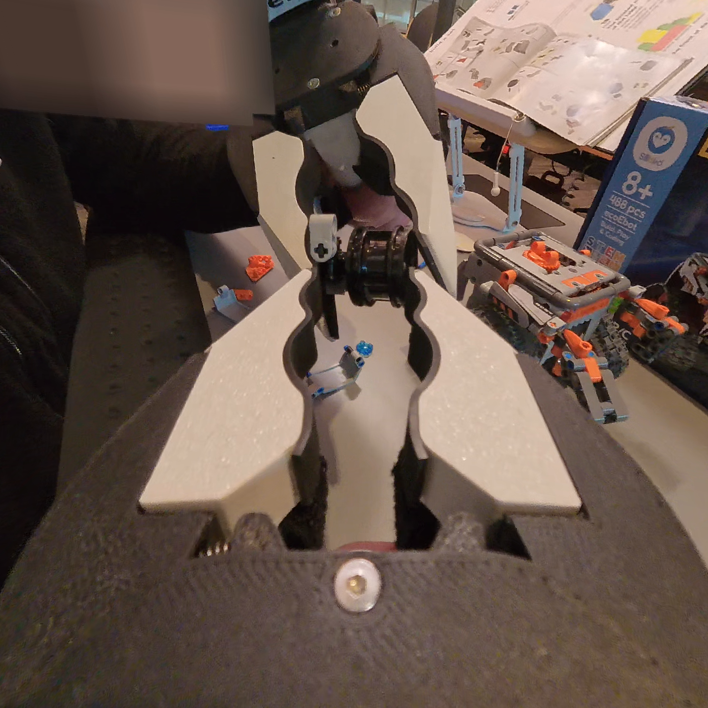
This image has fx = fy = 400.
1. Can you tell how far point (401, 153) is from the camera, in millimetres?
156 millimetres
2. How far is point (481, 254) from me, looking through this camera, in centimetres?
30.9 centimetres
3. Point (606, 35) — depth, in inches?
16.9 inches
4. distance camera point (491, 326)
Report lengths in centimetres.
29.9 centimetres
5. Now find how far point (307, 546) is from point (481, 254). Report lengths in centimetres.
23.8 centimetres
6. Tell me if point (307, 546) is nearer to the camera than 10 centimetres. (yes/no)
No
